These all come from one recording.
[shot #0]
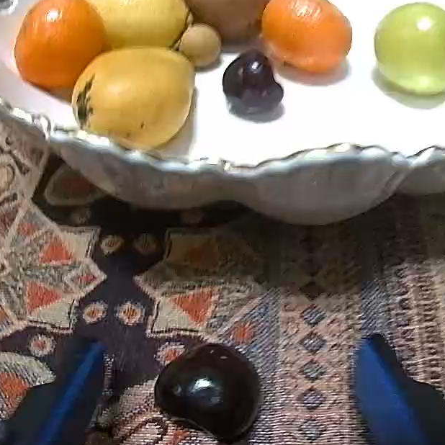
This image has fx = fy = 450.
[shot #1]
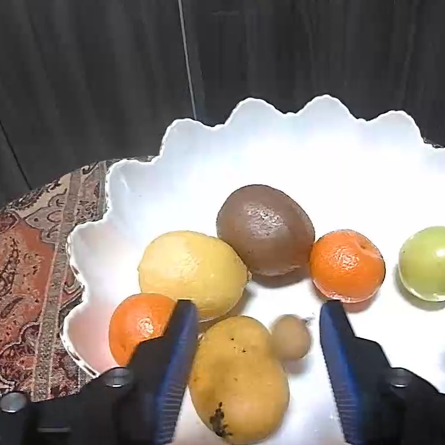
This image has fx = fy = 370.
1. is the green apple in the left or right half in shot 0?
right
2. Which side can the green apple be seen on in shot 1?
right
